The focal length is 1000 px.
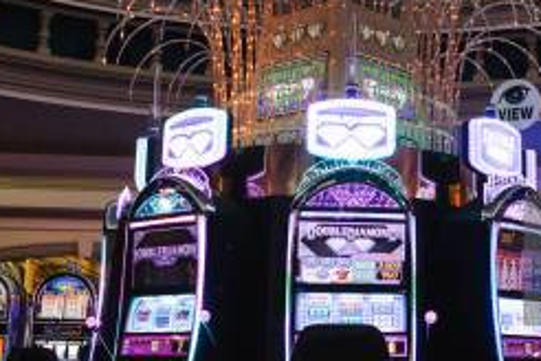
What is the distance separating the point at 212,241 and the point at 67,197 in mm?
10008

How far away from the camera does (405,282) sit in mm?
4000

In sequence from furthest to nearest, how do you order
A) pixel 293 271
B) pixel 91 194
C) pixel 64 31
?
pixel 91 194
pixel 64 31
pixel 293 271

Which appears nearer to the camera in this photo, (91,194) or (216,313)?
(216,313)

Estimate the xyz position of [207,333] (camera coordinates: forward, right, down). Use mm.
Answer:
(4011, -235, 589)

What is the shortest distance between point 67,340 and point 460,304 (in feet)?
17.1

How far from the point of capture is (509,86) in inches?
279

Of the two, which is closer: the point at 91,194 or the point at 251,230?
the point at 251,230

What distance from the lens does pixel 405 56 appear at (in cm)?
595

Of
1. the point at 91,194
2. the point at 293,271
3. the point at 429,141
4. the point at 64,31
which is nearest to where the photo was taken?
the point at 293,271

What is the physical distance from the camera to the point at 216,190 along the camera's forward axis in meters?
4.62

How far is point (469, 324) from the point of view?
164 inches

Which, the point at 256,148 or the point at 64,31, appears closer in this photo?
the point at 256,148

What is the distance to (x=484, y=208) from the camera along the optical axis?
4.17 m

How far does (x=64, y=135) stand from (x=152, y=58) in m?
1.21

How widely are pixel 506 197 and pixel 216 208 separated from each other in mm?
1211

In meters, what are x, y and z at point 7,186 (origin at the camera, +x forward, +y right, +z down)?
(13.80, -3.41, 0.05)

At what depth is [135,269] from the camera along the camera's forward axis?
173 inches

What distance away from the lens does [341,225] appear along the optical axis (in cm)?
403

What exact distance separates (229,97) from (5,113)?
4975 millimetres

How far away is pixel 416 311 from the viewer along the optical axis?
3.99m

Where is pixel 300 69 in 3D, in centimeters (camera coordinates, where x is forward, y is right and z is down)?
(566, 17, -63)

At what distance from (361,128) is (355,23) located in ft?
5.26
